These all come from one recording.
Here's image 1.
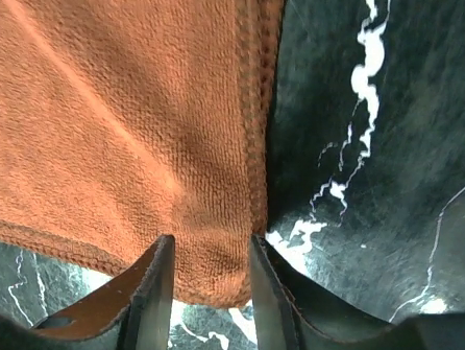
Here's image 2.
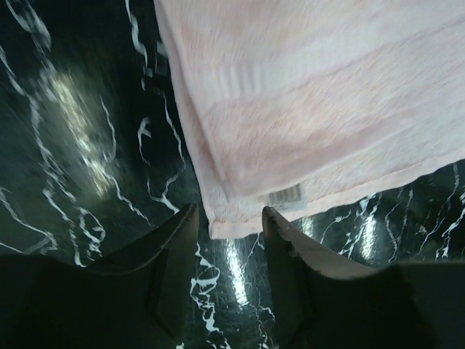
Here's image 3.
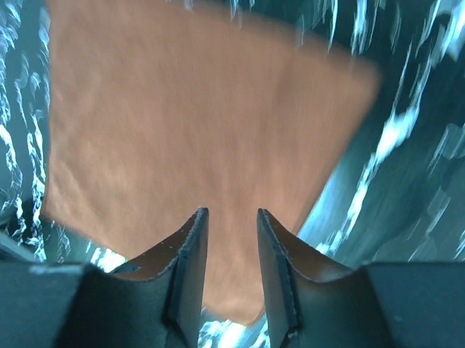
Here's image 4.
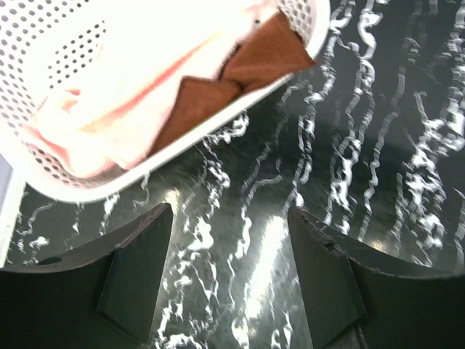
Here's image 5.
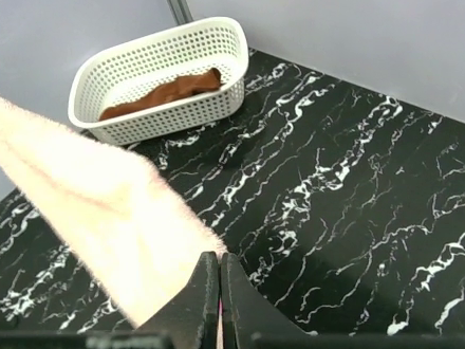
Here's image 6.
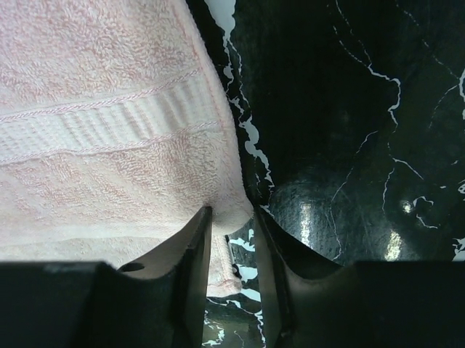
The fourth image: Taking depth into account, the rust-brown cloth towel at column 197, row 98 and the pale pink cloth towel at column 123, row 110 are 8.3 cm apart.
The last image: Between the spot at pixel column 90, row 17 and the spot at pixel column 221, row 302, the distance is 19.7 cm.
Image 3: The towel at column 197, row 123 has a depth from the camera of 25.3 cm.
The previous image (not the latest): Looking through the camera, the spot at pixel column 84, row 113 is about 83.2 cm away.
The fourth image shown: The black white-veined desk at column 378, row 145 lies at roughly 37.0 cm from the camera.
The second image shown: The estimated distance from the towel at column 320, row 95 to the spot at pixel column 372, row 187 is 10.4 cm.
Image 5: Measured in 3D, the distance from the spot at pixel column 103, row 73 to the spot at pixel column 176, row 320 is 90.0 cm.
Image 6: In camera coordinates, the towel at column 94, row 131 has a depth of 12.4 cm.
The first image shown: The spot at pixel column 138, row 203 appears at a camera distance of 15.4 cm.
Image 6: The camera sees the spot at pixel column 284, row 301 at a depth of 6.5 cm.
